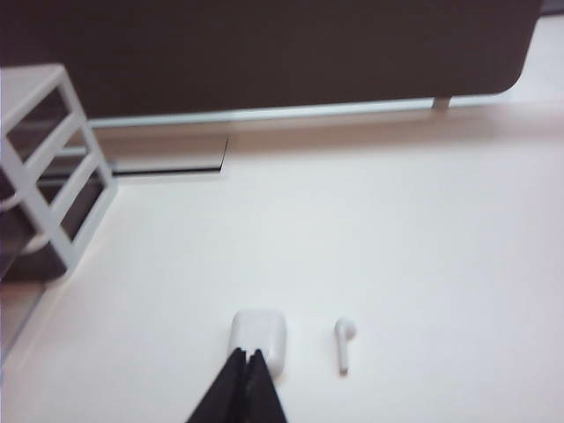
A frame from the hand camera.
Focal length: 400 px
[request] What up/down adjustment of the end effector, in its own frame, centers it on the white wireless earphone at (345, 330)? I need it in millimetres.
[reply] Down 170 mm.
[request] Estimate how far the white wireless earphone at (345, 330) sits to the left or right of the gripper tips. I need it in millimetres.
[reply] Right 53 mm.
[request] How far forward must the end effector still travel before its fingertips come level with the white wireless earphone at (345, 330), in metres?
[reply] 0.164 m.
